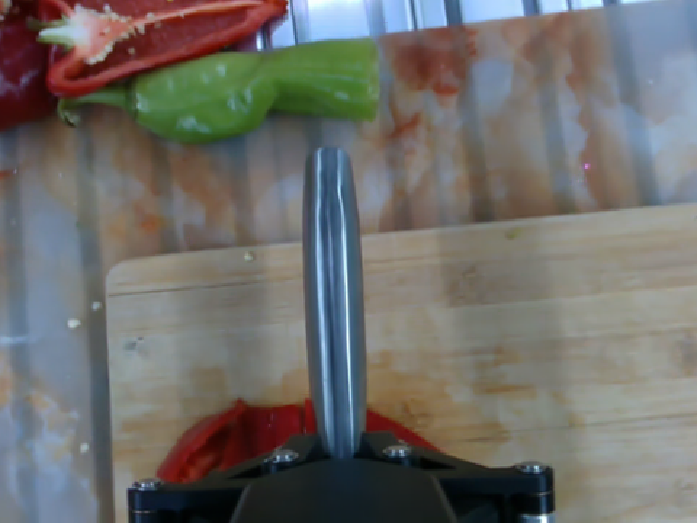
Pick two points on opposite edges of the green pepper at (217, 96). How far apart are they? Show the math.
Real span ≈ 15.2 cm
Edges: (64, 118), (377, 75)
Span in pixels = √((377 - 64)² + (118 - 75)²) = 316 px
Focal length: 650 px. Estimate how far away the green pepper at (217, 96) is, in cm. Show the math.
Depth = focal length · real span / span in pixels = 650 · 15.2 / 316 = 31.3 cm
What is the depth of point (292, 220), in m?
0.335
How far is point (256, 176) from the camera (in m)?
0.339
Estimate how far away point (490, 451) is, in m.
0.298
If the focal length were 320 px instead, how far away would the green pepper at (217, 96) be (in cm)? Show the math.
Depth = focal length · real span / span in pixels = 320 · 15.2 / 316 = 15.4 cm
